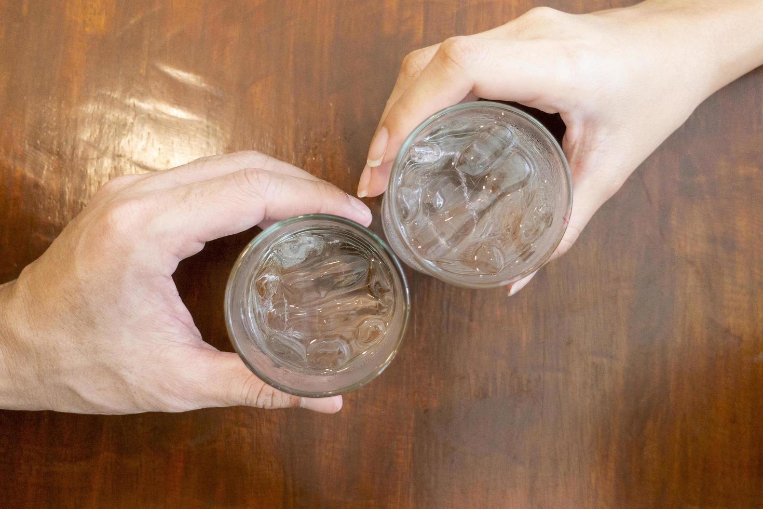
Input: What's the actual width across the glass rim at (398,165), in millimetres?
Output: 73 mm
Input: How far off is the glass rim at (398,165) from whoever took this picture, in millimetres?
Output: 276 mm
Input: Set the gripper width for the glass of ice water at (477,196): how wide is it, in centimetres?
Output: 7.8 cm
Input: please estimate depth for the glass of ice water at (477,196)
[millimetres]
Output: 312 mm
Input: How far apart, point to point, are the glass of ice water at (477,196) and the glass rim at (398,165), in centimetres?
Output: 5.2 cm
